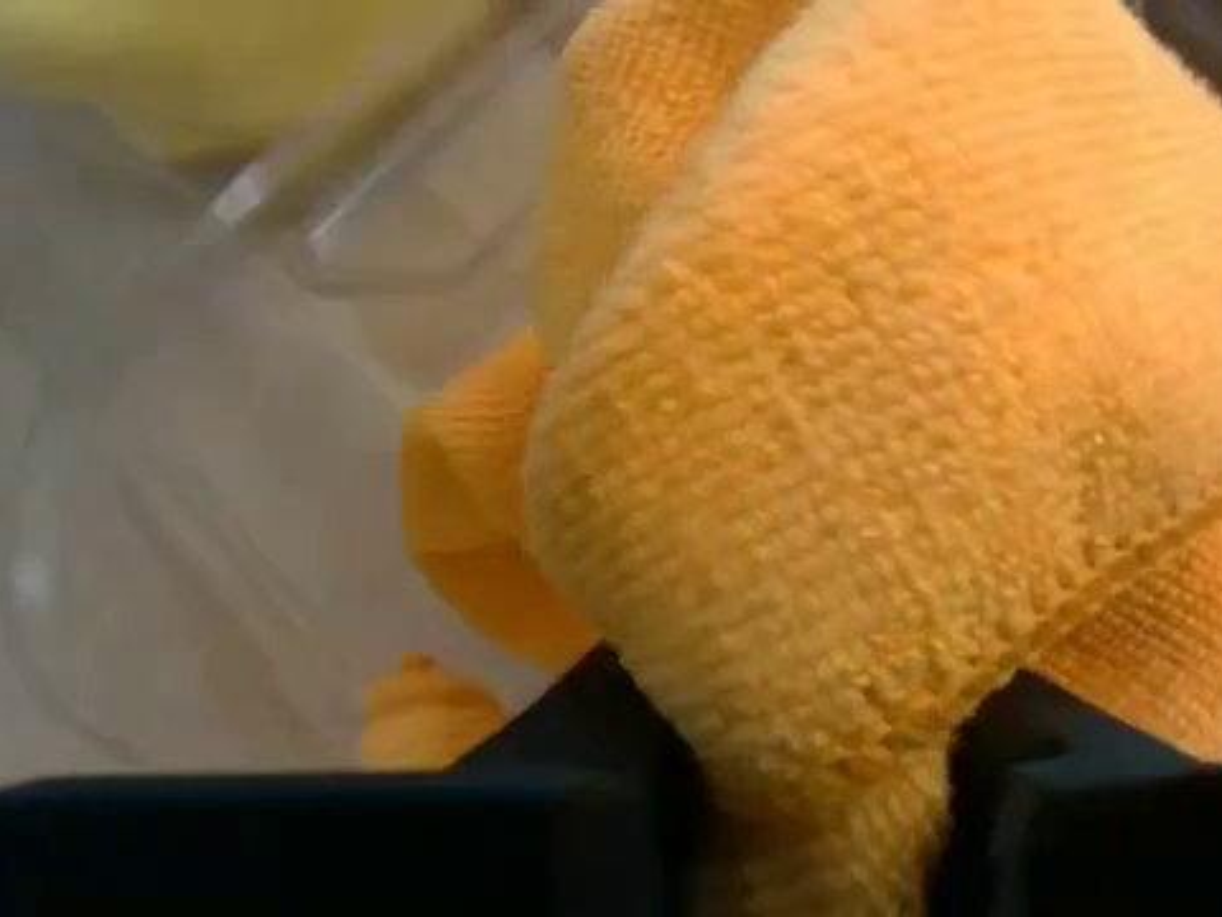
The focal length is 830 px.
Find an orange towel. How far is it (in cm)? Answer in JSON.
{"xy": [943, 434], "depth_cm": 6.8}
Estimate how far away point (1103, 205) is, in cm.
7.3
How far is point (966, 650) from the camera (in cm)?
6.6
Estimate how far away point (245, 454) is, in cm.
20.5
